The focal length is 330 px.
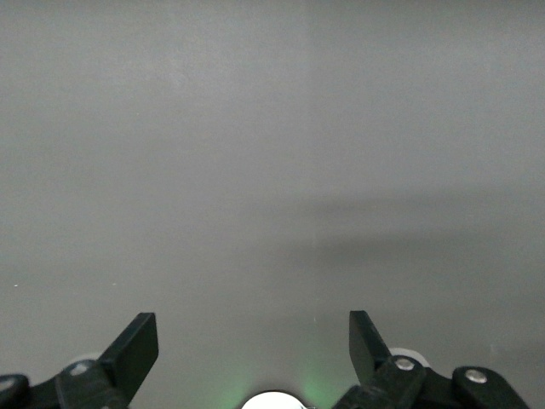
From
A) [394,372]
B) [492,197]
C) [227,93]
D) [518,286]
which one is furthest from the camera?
[518,286]

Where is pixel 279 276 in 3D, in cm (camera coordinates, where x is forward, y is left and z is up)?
(61.3, -0.8, -12.7)

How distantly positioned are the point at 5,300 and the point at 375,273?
0.702 metres

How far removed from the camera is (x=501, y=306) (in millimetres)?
630

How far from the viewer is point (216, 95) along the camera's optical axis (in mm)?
534

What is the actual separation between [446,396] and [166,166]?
1.760 ft

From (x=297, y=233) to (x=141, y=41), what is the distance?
403 mm

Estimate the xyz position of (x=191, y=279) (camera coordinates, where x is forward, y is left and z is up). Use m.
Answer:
(0.615, 0.157, -0.132)

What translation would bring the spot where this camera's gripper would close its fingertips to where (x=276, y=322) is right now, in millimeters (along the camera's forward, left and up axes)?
(473, -13, -159)

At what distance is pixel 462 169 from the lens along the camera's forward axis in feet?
1.852

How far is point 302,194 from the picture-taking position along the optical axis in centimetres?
57.5

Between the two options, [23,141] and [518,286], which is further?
[518,286]

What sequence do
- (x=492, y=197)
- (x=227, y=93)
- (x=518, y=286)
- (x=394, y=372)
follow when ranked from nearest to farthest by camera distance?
(x=394, y=372), (x=227, y=93), (x=492, y=197), (x=518, y=286)

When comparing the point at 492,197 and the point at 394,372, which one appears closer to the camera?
the point at 394,372

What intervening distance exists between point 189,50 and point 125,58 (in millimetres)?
103

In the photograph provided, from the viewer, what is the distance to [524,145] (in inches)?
21.80

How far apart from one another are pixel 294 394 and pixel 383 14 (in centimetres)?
71.7

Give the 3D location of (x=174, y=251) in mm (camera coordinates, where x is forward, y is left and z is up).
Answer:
(601, 184, -79)

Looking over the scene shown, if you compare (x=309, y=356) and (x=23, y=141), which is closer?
(x=23, y=141)

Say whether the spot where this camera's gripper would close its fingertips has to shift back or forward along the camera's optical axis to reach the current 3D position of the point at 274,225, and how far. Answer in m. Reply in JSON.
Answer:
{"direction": "forward", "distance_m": 0.424}

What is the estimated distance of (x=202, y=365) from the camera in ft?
2.174

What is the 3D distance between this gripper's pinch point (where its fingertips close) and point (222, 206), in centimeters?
42.9

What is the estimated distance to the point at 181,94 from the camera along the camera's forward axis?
1.748 feet

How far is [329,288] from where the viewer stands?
2.033 feet

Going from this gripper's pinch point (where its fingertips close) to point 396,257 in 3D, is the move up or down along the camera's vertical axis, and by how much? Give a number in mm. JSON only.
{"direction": "down", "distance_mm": 29}

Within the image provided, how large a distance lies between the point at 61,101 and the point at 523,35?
74.2 centimetres

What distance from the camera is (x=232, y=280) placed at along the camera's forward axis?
616mm
